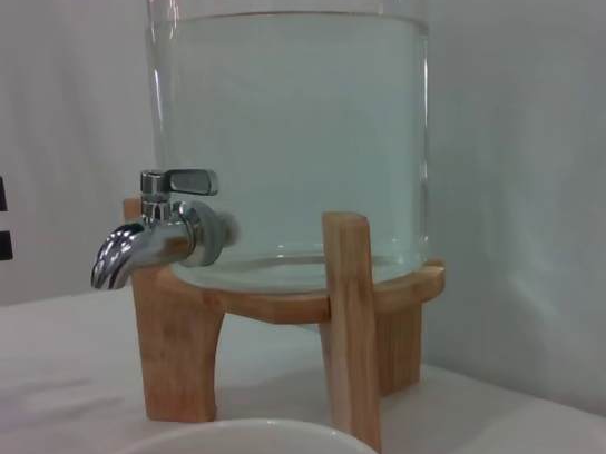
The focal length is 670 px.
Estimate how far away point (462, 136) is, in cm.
47.4
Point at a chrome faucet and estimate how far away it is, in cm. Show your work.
Location: (184, 233)
Edge pixels: (142, 173), (165, 263)
Size in pixels = √((165 - 142)² + (263 - 173)²) = 93 px
Actual size ≈ 4.3 cm
Distance = focal length · actual size / size in pixels = 670 · 4.3 / 93 = 31.0 cm
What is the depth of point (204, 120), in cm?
32.7
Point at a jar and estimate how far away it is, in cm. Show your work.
Location: (287, 94)
Edge pixels: (156, 143), (424, 143)
Size in pixels = 424 - 156 = 268 px
Actual size ≈ 13.9 cm
Distance = focal length · actual size / size in pixels = 670 · 13.9 / 268 = 34.8 cm
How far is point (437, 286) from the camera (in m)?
0.37
